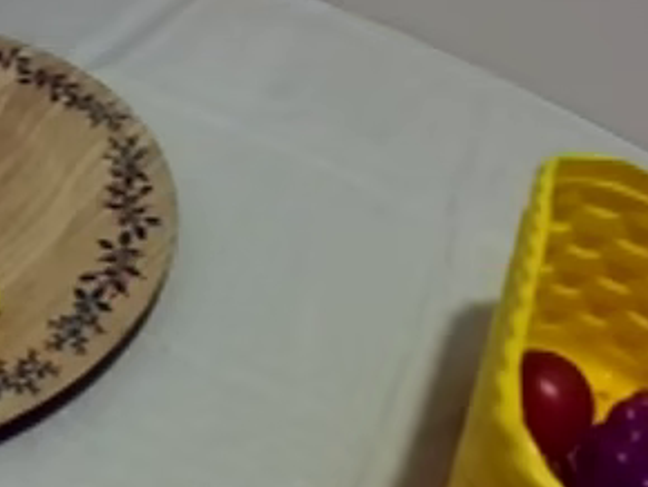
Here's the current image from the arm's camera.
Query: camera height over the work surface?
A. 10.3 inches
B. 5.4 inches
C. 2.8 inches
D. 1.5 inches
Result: A
